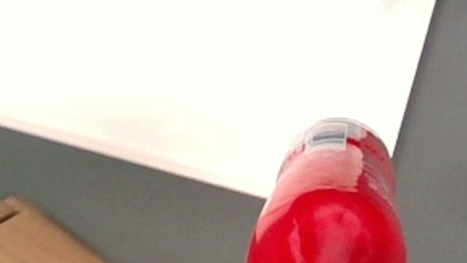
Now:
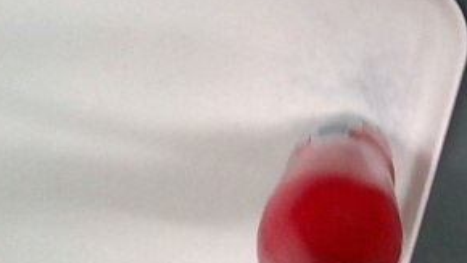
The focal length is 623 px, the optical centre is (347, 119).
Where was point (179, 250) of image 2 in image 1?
[264, 81]
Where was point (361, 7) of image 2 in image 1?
out of view
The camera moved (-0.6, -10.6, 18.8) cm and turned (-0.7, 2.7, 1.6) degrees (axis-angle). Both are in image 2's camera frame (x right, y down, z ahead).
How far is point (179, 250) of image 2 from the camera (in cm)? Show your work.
Match in image 1: (264, 81)
Lens distortion: small
Without the rotation = (264, 81) rotated by (0.7, -2.7, -1.6) degrees = (233, 76)
Shift in y = 76 - 250 = -174 px
Pixels from centre = 76 - 119 = -43 px
Depth = (focal length * move down - pixels from centre * move ahead) / shift = (623 * (-10.6) - (-43) * 18.8) / (-174) = (-6603.8 - (-808.4)) / (-174) = -5795.4 / (-174) = 33.3 cm
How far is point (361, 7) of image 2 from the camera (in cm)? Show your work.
Match in image 1: out of view, so can't triangulate
Depth ~ 30.9 cm
